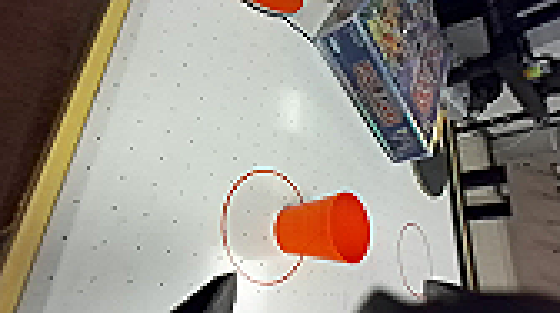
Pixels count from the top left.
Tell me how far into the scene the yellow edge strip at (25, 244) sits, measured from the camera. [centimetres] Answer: 18.4 cm
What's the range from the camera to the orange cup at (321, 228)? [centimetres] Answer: 28.3 cm
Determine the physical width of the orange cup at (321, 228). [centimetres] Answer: 5.4 cm
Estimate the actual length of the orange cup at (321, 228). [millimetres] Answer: 101 mm
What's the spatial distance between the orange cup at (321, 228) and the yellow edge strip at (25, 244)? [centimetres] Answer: 21.8 cm
